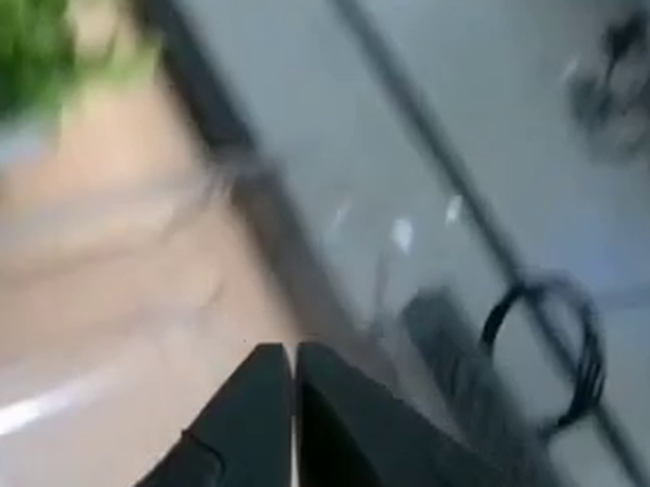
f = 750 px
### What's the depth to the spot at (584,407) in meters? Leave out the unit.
1.40

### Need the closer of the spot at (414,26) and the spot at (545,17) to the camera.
spot at (414,26)

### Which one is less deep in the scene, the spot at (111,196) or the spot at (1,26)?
spot at (1,26)

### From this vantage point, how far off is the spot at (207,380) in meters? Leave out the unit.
0.31

